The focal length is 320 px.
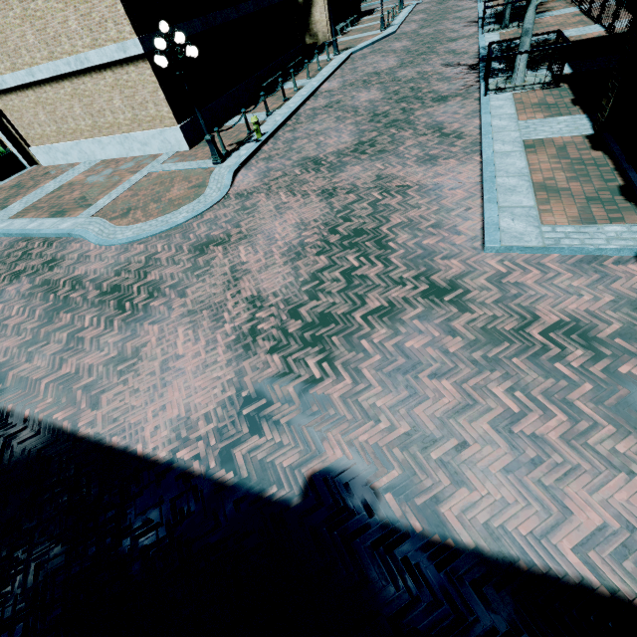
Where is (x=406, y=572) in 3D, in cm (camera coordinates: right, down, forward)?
(82, 236, 295)

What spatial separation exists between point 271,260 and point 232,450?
3979 mm

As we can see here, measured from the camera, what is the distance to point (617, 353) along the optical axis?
3.94m

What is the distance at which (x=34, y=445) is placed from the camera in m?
4.77

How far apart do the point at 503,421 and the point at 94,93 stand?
56.6 ft

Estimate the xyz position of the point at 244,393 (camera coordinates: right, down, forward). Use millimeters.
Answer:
(-1079, 1093, 4633)

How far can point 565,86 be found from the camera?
966 cm

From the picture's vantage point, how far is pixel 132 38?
34.7 feet

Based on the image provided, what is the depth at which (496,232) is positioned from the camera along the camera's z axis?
570 cm

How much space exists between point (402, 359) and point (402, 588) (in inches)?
98.4

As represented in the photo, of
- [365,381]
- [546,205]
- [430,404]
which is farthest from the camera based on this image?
[546,205]

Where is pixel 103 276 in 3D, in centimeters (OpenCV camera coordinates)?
(-524, -103, 774)

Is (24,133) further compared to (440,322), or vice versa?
(24,133)

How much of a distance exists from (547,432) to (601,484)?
23.2 inches

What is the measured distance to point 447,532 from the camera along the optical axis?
309 centimetres

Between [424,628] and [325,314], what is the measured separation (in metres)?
3.89

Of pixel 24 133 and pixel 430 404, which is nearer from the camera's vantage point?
pixel 430 404

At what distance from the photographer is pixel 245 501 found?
3.65 m

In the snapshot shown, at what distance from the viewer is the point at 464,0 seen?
26578mm

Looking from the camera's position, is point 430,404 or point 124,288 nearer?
point 430,404

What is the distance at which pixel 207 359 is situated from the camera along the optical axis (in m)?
5.22

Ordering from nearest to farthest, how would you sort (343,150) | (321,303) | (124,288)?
(321,303) < (124,288) < (343,150)

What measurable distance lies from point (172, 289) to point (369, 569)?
6.01 metres
